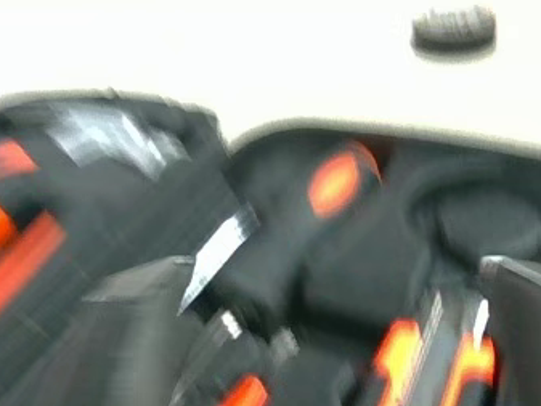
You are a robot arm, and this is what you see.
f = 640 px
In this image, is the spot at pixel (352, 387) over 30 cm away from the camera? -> Nope.
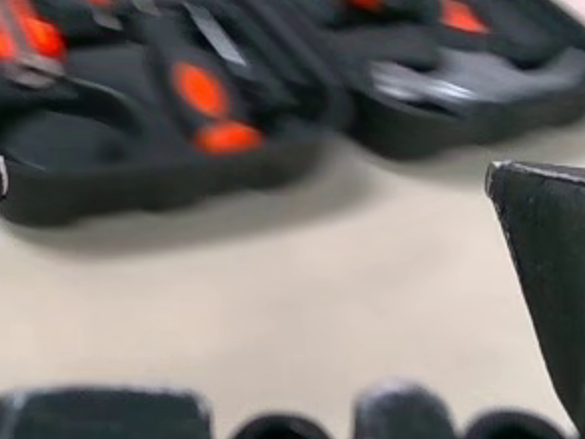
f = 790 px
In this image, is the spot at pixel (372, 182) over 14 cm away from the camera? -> Yep.
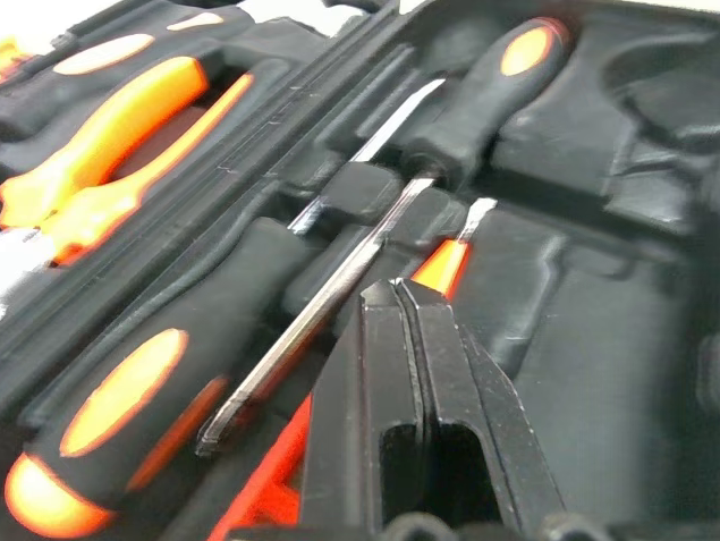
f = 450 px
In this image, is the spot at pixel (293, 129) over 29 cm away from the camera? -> Nope.
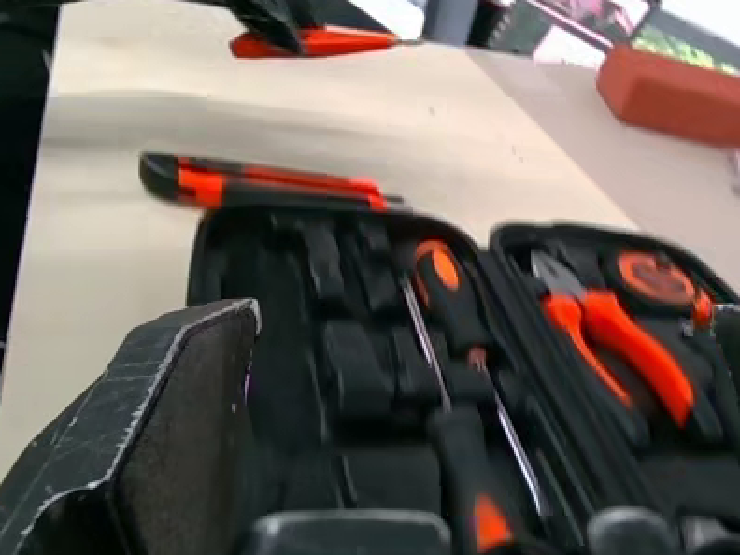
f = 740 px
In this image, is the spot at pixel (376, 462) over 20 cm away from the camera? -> Yep.
